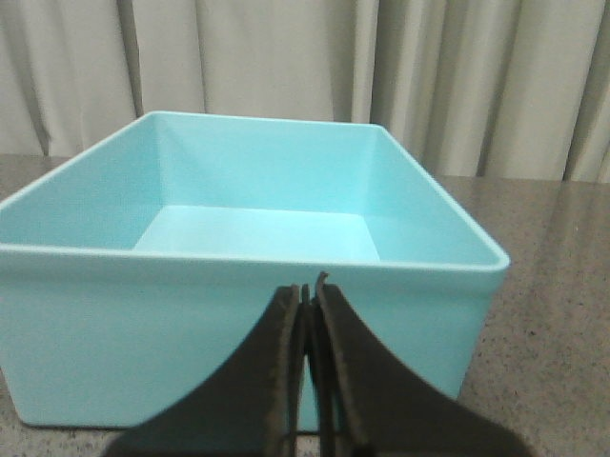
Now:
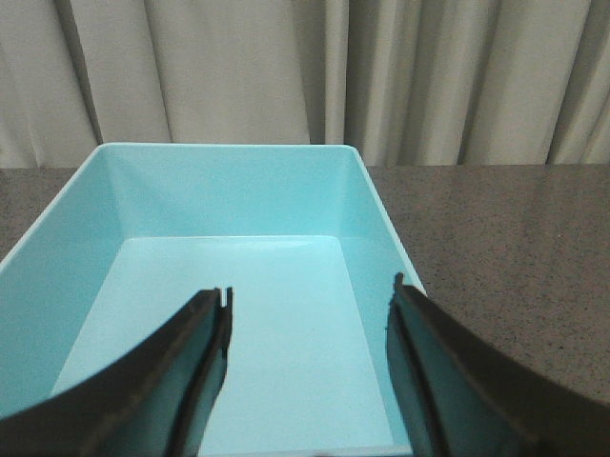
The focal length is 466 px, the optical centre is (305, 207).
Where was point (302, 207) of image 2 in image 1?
[330, 184]
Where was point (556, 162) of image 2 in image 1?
[572, 179]
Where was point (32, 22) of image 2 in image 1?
[96, 19]
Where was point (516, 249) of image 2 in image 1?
[535, 235]
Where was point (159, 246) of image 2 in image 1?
[195, 213]
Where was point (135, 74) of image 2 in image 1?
[182, 71]
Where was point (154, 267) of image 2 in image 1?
[191, 226]
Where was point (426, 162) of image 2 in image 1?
[446, 172]
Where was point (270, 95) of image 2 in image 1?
[301, 98]
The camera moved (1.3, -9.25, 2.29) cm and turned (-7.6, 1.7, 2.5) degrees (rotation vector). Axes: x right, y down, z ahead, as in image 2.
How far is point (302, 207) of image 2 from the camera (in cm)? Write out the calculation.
Same point in image 1: (330, 184)
Lens distortion: small
Corrected for the turn = (330, 184) rotated by (7.6, -1.7, -2.5) degrees = (314, 121)
Shift in y = 121 - 207 = -86 px
Pixels from centre = 121 - 207 = -86 px
Depth = (focal length * move down - pixels from centre * move ahead) / shift = (466 * (-9.25) - (-86) * 2.29) / (-86) = (-4310.5 - (-196.94)) / (-86) = -4113.56 / (-86) = 47.8 cm
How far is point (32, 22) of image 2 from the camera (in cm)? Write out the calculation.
Same point in image 1: (96, 19)
Lens distortion: small
Corrected for the turn = (96, 19) rotated by (7.6, -1.7, -2.5) degrees = (55, -50)
Shift in y = -50 - 22 = -72 px
Pixels from centre = -50 - 207 = -257 px
Depth = (focal length * move down - pixels from centre * move ahead) / shift = (466 * (-9.25) - (-257) * 2.29) / (-72) = (-4310.5 - (-588.53)) / (-72) = -3721.97 / (-72) = 51.7 cm
